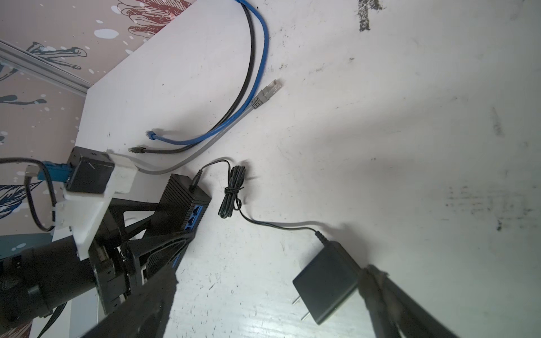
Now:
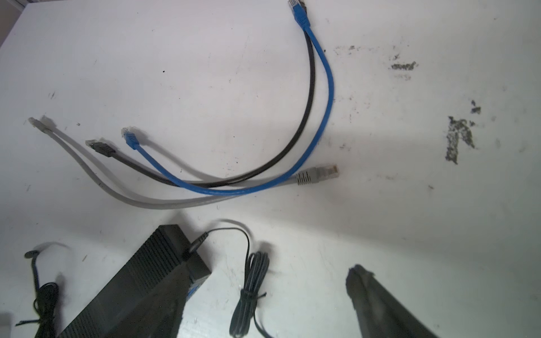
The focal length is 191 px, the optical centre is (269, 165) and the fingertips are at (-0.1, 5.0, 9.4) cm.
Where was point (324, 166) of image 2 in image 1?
[267, 85]
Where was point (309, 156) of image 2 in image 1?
[258, 86]
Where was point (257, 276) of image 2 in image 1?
[236, 178]
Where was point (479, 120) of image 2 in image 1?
out of view
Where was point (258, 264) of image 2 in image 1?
[236, 171]
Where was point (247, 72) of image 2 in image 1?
[211, 54]
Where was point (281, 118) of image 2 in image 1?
[236, 71]
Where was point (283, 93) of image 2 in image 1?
[235, 54]
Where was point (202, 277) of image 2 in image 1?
[205, 200]
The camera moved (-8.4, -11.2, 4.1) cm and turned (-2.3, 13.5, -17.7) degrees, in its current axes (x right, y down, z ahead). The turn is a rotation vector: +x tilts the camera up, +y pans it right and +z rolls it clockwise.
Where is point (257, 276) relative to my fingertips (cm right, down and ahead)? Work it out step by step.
In image 1: (236, 178)
Lens distortion: small
With the camera's turn undone = (236, 178) rotated by (2.3, -13.5, 17.7) degrees = (186, 152)
Shift in y = 152 − 276 = -124 px
Pixels from centre = 152 − 165 = -13 px
Depth = (focal length × move down − pixels from centre × move ahead) ÷ shift = (191 × (-11.2) − (-13) × 4.1) ÷ (-124) = (-2139.2 − (-53.3)) ÷ (-124) = -2085.9 ÷ (-124) = 16.8 cm
Right of the camera ≈ -1.1 cm
Down from the camera ≈ 9.1 cm
From the fingertips = (right, down, depth) − fingertips = (-1.1, 9.1, 16.8) − (-0.1, 5.0, 9.4) = (-1.0, 4.1, 7.4) cm
Is that point where the fingertips would close? no
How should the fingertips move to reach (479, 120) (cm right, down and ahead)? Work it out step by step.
In image 1: out of view, so can't triangulate
Estimated depth ≈ 18.8 cm
Right of the camera ≈ 20.9 cm
Down from the camera ≈ -4.3 cm
From the fingertips = (right, down, depth) − fingertips = (20.9, -4.3, 18.8) − (-0.1, 5.0, 9.4) = (21.0, -9.3, 9.4) cm
Is that point where the fingertips would close? no
